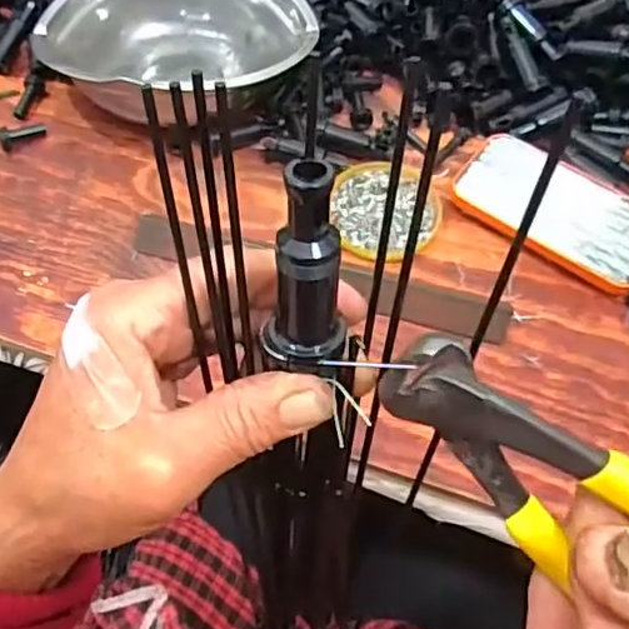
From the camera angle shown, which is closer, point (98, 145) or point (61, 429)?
point (61, 429)

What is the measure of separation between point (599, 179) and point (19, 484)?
48.9 cm

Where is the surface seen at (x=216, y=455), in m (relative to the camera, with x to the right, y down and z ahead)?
(-0.030, 0.043, 0.216)

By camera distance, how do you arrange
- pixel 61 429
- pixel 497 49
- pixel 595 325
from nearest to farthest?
pixel 61 429 → pixel 595 325 → pixel 497 49

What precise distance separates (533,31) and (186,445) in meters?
0.516

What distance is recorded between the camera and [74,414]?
0.711 ft

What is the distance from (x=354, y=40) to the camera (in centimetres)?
61.1

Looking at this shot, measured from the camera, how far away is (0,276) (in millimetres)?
502

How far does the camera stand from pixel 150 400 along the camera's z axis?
0.723 feet

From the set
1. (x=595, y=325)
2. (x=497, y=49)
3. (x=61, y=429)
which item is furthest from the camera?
(x=497, y=49)

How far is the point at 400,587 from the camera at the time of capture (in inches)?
24.89

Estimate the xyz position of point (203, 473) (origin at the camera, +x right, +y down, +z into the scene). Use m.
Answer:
(-0.034, 0.048, 0.213)

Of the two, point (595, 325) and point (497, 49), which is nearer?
point (595, 325)

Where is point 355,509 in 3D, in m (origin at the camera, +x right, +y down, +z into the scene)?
(0.033, 0.171, 0.641)

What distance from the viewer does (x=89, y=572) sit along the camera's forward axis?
0.270 metres

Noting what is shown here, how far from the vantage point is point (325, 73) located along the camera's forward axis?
0.601m

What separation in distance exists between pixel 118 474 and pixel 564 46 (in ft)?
1.754

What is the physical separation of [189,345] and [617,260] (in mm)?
388

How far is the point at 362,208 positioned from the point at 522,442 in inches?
13.86

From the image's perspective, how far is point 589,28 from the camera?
59.3cm

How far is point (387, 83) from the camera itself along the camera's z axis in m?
0.621

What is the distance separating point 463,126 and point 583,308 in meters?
0.176
